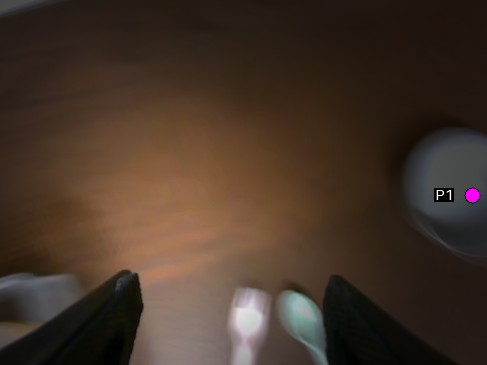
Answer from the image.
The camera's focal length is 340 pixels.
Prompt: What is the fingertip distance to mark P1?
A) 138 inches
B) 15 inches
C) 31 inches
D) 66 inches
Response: B) 15 inches

